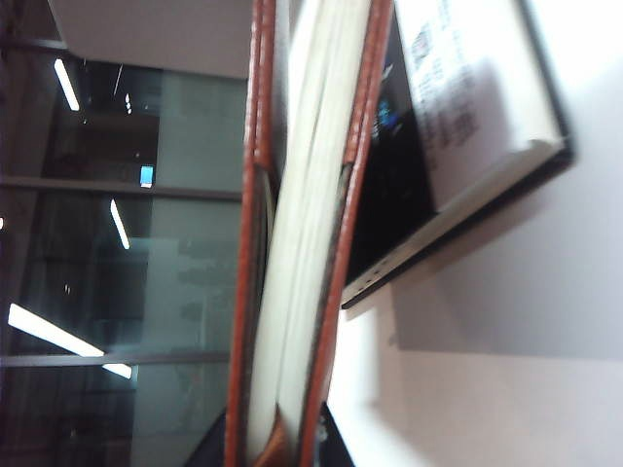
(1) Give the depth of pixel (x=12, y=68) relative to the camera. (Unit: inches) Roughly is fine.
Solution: About 126 inches.
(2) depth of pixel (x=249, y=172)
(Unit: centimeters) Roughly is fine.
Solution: About 8 centimeters.
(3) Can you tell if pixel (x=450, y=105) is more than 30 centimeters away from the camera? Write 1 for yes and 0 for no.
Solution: 0
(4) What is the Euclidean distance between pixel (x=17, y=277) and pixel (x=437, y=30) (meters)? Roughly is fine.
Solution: About 3.31 meters.
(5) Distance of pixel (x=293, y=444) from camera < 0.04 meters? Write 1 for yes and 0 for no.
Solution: 0
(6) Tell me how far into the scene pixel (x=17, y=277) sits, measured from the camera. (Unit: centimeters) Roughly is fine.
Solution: About 283 centimeters.
